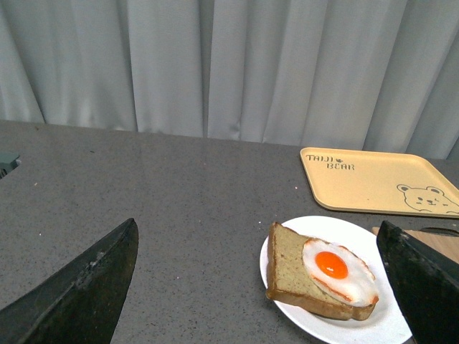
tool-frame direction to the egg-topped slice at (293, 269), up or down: down
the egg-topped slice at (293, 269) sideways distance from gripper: right: 2.8 inches
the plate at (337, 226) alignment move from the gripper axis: right: 6.4 inches; down: 9.1 inches
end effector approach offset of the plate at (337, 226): 10.9 inches
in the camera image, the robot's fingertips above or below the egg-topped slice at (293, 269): above
